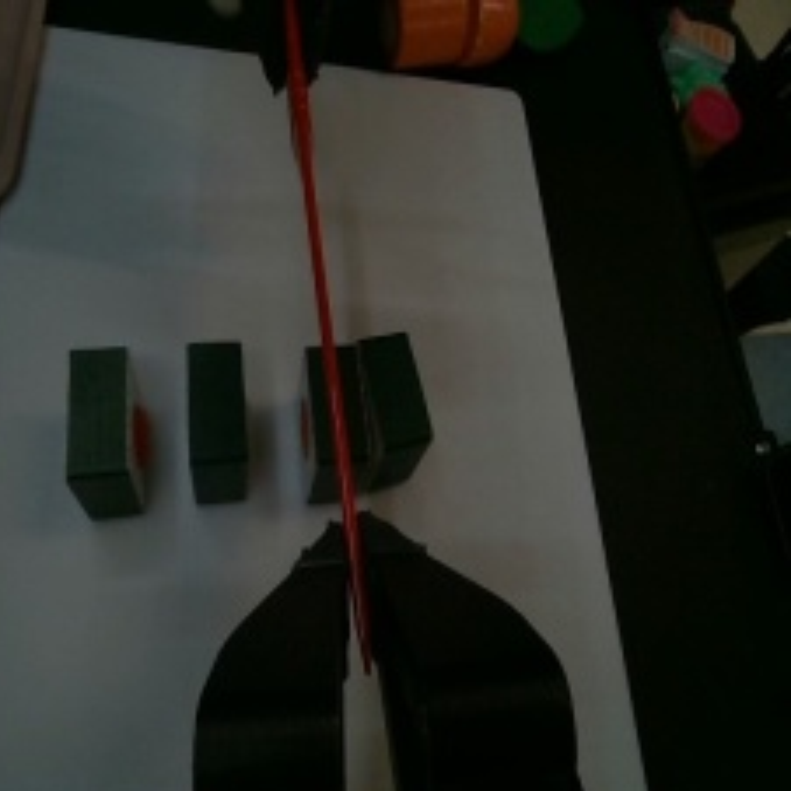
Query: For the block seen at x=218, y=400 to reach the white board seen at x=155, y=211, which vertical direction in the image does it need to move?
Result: up
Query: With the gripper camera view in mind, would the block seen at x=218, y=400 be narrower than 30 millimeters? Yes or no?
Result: yes
